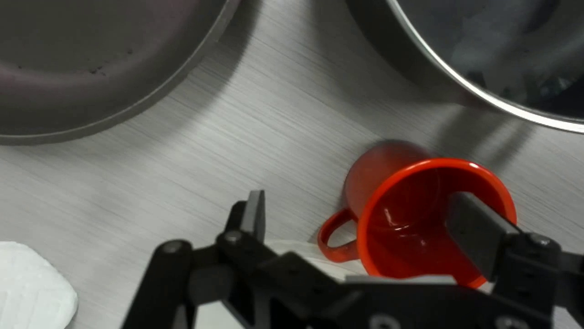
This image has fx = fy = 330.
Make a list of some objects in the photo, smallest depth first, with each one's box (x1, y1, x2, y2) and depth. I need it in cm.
1. black metal pot: [346, 0, 584, 133]; 24.1 cm
2. dark gray frying pan: [0, 0, 240, 144]; 24.7 cm
3. red mug: [318, 141, 516, 288]; 25.8 cm
4. white cloth: [0, 242, 78, 329]; 26.1 cm

